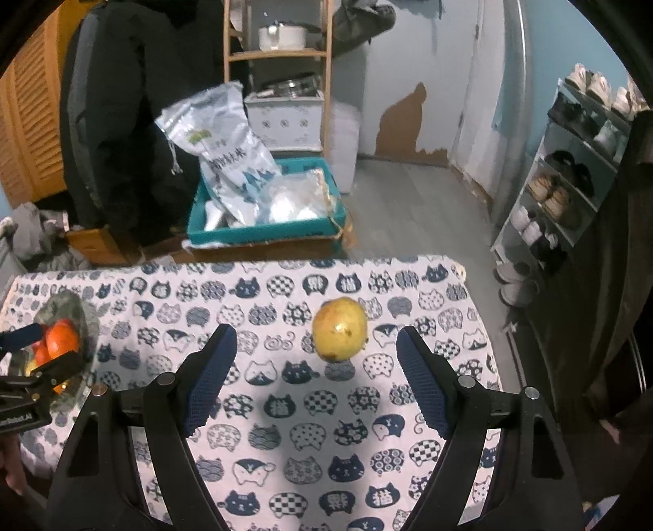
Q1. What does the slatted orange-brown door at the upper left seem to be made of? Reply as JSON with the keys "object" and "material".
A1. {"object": "slatted door", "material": "wood"}

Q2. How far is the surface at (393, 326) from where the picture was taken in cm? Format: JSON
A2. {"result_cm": 34.8}

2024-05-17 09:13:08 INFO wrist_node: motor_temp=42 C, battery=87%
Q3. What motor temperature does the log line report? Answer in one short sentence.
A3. The log line reports a motor temperature of 42 C.

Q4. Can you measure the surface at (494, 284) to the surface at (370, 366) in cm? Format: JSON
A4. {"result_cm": 88.7}

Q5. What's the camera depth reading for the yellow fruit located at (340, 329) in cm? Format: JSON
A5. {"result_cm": 28.6}

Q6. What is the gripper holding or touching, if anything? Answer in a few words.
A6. Nothing; its jaws are open.

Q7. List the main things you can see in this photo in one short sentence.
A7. There is a table with a cat-patterned cover, a round yellow fruit, a bag of orange and red produce, a teal crate with plastic bags, a shelf, dark jackets and a rack of shoes.

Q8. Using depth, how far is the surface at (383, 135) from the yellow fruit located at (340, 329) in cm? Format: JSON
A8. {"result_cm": 151.0}

